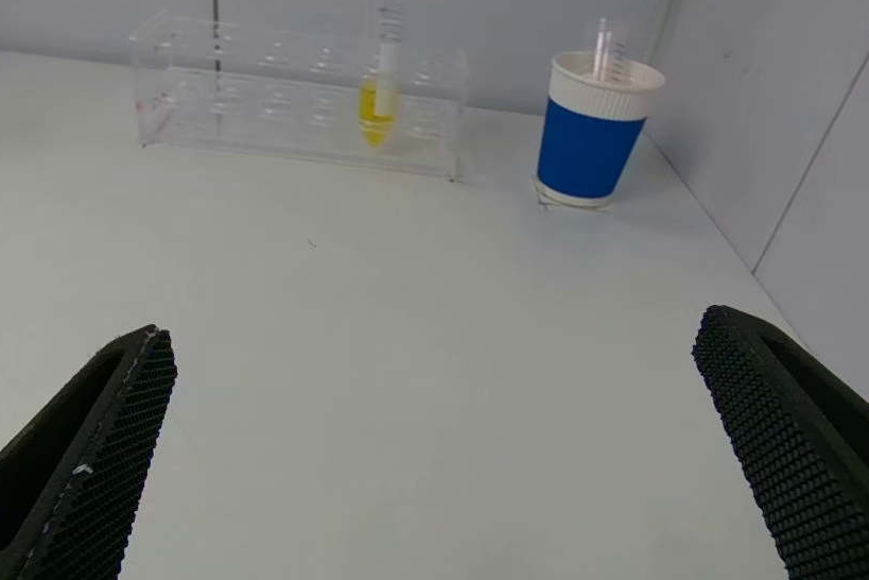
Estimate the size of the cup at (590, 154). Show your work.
Real span ≈ 8.9 cm
Edge pixels: (580, 207), (606, 81)
Span in the image = √((606 - 580)² + (207 - 81)²) = 129 px
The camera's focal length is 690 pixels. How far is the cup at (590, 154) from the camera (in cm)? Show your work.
Distance from the camera = focal length × real span / span in the image = 690 × 8.9 / 129 = 47.6 cm
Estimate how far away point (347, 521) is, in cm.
26.5
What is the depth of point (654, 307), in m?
0.413
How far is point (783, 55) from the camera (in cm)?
44.7
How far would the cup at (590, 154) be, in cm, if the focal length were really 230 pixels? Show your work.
Distance from the camera = focal length × real span / span in the image = 230 × 8.9 / 129 = 15.9 cm
